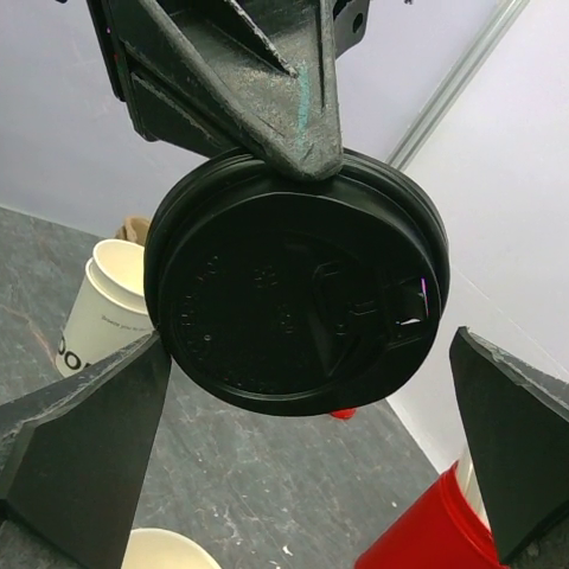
<question>side-to-side offset of the cup located at (x=108, y=323) from fingertips</question>
<answer>Left by 18.1 centimetres</answer>
<question>Measured only along the gripper's pointing direction, how far away from the fingertips is the cup located at (x=108, y=323)?</question>
<answer>17.9 centimetres</answer>
